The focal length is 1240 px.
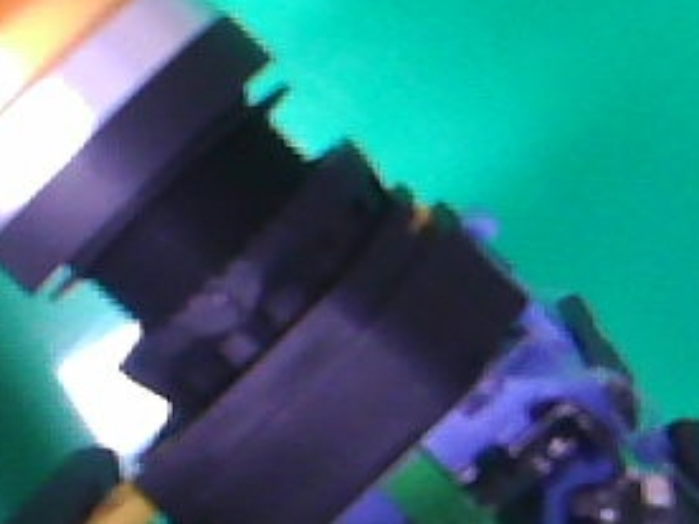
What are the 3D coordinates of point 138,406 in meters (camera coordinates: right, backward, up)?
(-0.036, -0.215, -0.024)

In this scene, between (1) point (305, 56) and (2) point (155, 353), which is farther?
(1) point (305, 56)

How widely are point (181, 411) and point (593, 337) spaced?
37 millimetres

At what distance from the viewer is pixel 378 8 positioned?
8.30 inches

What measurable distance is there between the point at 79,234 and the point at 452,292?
0.03 m

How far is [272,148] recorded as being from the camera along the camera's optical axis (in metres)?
0.10

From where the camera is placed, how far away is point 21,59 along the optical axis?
95mm

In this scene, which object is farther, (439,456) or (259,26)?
(259,26)

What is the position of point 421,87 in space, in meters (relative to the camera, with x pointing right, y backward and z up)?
(0.012, -0.211, 0.030)

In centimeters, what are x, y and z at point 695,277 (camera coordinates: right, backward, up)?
(5.8, -21.0, -0.3)

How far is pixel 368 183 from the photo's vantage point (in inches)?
4.10

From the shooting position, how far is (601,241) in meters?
0.21

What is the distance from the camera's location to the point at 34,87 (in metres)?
0.10

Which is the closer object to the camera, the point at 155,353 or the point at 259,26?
the point at 155,353

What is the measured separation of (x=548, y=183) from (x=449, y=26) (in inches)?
1.24

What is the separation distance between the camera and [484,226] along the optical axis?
4.93 inches

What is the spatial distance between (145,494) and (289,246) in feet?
0.07

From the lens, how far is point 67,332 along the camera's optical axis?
0.708ft

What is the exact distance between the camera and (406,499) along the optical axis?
10.3 centimetres
